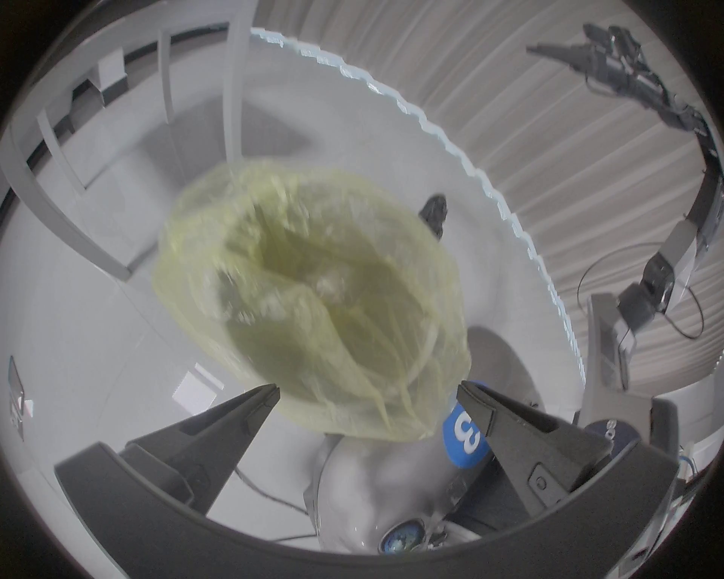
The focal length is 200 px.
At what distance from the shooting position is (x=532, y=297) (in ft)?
3.105

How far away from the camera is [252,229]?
0.487 ft

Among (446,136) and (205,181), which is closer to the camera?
(205,181)

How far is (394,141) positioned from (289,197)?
784 mm

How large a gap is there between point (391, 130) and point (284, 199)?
866mm

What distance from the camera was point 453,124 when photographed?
87.0cm

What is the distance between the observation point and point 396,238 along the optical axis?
0.204 metres

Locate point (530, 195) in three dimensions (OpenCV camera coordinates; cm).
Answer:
(102.9, -58.3, 90.3)

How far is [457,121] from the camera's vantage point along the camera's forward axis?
2.764 ft

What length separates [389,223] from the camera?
0.662 feet

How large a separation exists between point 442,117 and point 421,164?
54.5cm

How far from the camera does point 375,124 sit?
68.2cm

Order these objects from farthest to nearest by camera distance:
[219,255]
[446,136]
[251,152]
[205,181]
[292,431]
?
1. [446,136]
2. [251,152]
3. [292,431]
4. [205,181]
5. [219,255]

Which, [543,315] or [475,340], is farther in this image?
[543,315]

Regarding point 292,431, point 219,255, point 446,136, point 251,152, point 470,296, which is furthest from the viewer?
point 446,136

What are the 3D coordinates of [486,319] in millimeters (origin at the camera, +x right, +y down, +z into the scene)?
(455, 111, 652)

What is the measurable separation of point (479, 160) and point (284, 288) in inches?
53.62

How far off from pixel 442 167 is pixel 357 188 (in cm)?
89.2

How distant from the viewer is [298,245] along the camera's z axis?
0.195 metres

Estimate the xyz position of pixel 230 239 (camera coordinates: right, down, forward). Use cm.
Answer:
(-10.7, -4.0, 13.5)

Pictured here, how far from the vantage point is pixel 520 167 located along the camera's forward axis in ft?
2.706

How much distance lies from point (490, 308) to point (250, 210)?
2.670 ft

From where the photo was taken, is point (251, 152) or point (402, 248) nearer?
point (402, 248)
